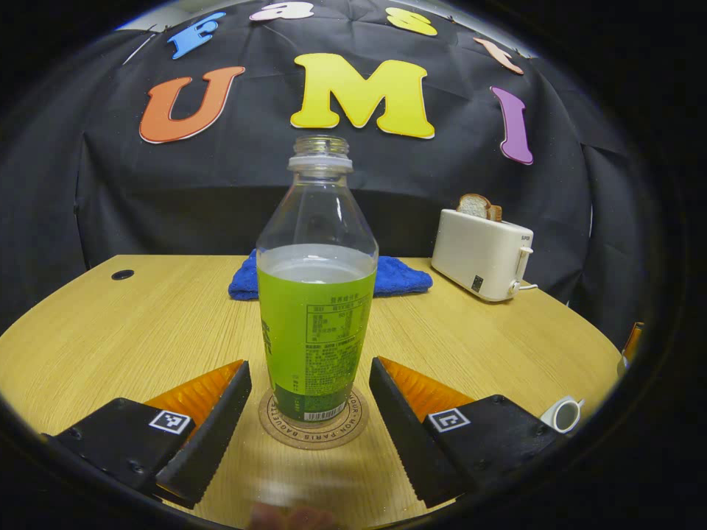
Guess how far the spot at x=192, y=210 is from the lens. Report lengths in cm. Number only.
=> 41.0
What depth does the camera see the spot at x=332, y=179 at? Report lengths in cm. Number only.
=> 9.9
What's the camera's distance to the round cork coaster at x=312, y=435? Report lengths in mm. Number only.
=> 117
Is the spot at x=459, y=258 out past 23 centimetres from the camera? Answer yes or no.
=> Yes
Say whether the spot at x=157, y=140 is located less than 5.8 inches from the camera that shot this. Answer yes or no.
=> No
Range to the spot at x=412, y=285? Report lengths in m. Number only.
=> 0.359
